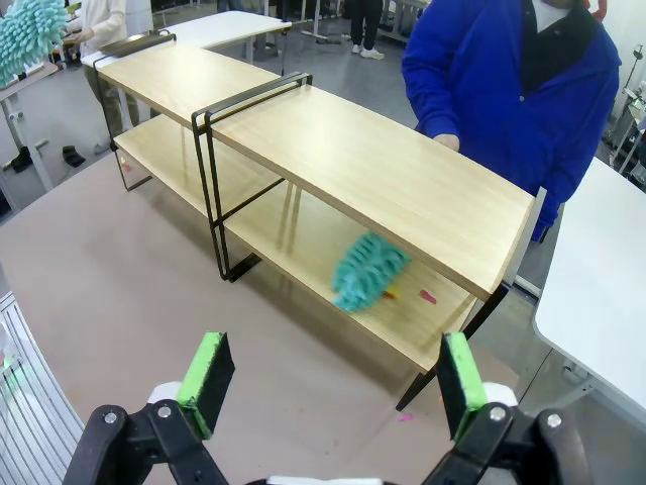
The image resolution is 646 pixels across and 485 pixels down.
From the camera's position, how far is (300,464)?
49.1cm

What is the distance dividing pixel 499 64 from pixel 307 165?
0.423 metres

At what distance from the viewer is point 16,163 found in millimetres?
2014

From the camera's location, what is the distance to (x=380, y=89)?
290.6 cm

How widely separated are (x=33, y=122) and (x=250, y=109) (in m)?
3.381

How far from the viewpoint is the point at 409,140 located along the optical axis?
0.464 m

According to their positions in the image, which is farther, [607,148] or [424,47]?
[607,148]

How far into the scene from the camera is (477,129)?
640 millimetres

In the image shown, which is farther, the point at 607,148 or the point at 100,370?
the point at 607,148

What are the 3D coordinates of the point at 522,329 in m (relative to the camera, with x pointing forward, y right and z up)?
(1.558, 0.959, -0.388)

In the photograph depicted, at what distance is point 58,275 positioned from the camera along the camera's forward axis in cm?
65.6

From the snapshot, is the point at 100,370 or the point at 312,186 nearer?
the point at 312,186

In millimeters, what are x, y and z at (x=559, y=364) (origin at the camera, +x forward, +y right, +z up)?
(1407, 1108, -538)

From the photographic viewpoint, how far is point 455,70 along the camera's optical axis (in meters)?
0.599

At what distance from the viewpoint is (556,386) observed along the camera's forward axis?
1.334 m

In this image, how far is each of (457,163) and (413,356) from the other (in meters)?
0.258

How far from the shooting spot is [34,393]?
0.486 m

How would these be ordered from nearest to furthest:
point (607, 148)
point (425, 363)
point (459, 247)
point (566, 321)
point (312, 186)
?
1. point (459, 247)
2. point (312, 186)
3. point (425, 363)
4. point (566, 321)
5. point (607, 148)

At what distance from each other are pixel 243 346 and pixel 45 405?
403 millimetres

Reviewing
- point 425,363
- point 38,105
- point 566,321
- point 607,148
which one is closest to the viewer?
point 425,363

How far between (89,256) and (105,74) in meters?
0.395

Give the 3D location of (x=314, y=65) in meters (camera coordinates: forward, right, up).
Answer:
(3.131, -0.090, 1.730)

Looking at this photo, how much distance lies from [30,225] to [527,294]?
210.2 centimetres
